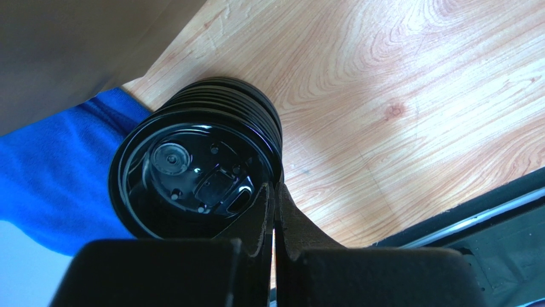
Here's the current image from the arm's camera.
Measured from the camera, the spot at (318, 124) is 23.0 cm away.
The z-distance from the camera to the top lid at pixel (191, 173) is 15.4 cm.
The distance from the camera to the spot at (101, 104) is 22.1 cm.
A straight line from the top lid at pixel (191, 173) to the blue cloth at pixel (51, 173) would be 15.3 cm long.
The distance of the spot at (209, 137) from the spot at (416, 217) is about 22.0 cm.
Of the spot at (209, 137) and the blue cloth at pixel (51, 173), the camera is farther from the blue cloth at pixel (51, 173).
